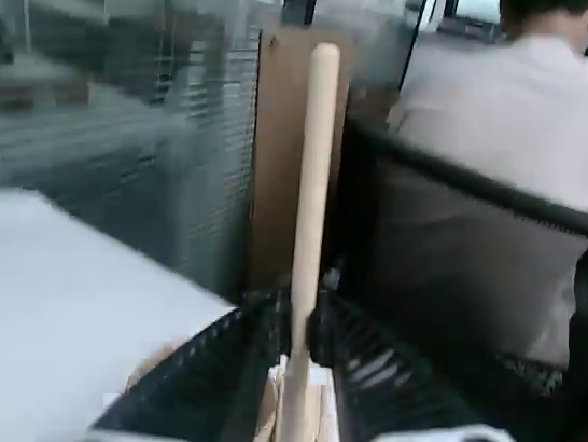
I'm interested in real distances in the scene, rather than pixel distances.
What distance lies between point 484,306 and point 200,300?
43.5 centimetres

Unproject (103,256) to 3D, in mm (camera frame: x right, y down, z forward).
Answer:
(-238, 44, 627)

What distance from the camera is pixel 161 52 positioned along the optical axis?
0.941 meters

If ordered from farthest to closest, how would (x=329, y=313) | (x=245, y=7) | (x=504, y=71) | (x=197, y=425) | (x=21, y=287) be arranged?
(x=245, y=7), (x=504, y=71), (x=21, y=287), (x=329, y=313), (x=197, y=425)

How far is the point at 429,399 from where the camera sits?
8.9cm

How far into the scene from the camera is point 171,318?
549mm

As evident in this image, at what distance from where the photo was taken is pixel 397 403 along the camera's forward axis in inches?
3.48

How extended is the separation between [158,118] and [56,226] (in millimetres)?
391

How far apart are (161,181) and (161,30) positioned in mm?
298

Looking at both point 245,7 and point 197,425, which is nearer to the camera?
point 197,425

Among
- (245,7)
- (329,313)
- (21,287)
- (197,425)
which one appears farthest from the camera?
(245,7)

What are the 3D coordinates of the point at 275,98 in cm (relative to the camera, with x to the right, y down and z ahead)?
(-4.1, -27.1, 107.9)

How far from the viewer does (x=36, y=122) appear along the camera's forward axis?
80.3 centimetres

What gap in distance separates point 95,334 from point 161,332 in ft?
0.208

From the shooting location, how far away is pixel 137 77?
921 millimetres

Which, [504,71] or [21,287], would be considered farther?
[504,71]

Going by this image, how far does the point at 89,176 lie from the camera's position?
907mm

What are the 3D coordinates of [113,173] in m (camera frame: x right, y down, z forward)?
(-0.341, -0.091, 0.947)

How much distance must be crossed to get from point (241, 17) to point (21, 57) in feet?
1.520

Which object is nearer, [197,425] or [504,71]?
[197,425]

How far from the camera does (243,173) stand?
4.089 feet

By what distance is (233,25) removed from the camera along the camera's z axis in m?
1.043

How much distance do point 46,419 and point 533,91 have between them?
0.750 m
